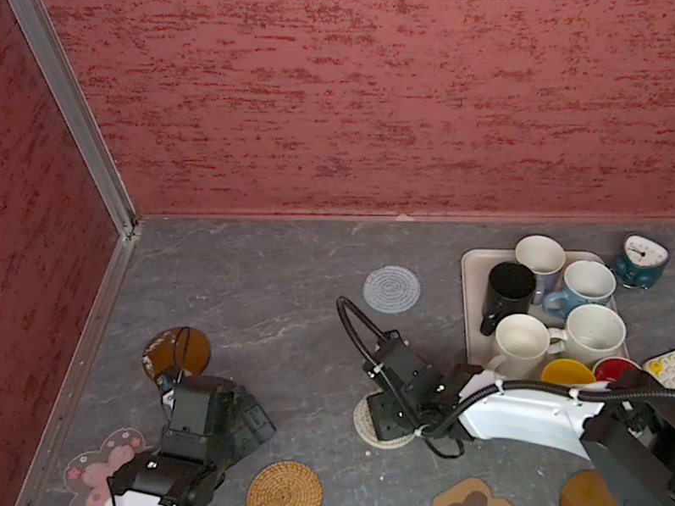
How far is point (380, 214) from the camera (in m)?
1.269
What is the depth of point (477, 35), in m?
0.951
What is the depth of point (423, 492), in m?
0.890
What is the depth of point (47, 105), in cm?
100.9
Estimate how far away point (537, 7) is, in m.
0.920
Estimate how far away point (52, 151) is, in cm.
101.4
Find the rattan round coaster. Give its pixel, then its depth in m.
(283, 497), 0.886 m
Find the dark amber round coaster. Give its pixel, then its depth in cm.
(166, 349), 105.7 cm
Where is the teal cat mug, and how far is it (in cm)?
(642, 259), 112.0 cm
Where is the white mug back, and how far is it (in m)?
(539, 252), 1.096 m
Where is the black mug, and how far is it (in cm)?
(513, 287), 105.0 cm
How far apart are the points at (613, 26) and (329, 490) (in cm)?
82.0
